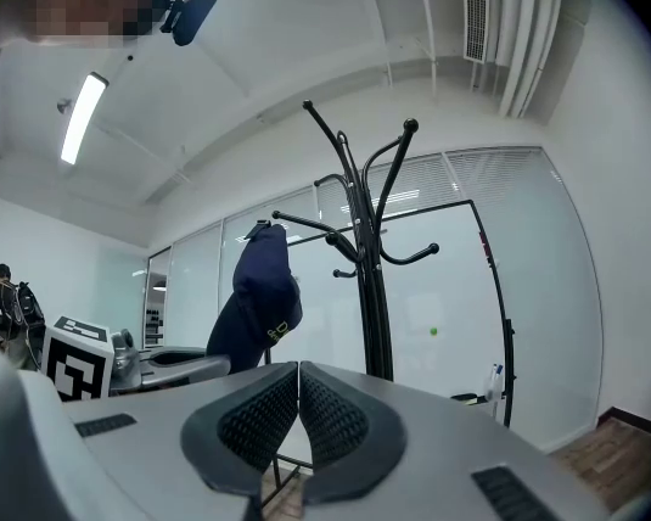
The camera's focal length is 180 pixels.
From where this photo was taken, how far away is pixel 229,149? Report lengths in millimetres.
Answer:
Maybe 2271 mm.
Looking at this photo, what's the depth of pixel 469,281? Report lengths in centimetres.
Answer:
Estimated at 72.0 cm.
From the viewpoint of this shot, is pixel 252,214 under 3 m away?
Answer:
yes
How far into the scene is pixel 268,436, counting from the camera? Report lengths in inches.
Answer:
Depth: 2.5 in.
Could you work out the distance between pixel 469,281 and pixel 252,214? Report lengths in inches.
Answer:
Straight line: 71.8 in.
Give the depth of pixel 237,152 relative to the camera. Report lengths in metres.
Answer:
It's roughly 2.160 m from the lens.
